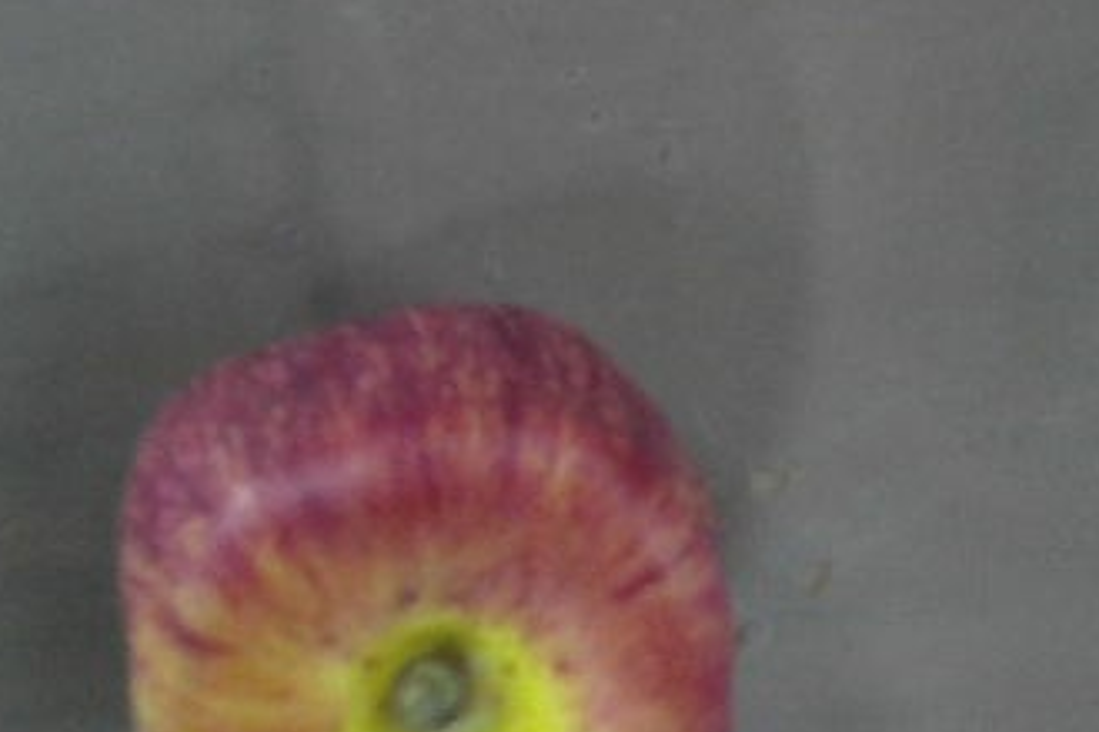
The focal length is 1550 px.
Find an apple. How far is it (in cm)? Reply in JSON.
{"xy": [429, 603], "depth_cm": 16.5}
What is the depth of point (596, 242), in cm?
22.3
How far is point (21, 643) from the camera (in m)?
0.238
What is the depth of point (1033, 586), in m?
0.227
